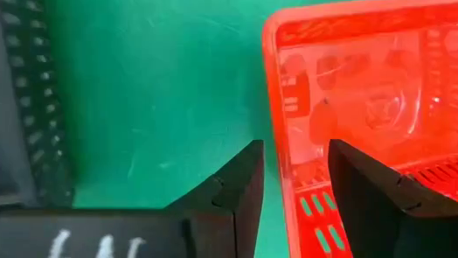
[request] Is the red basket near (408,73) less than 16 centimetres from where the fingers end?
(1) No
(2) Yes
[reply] (2) Yes
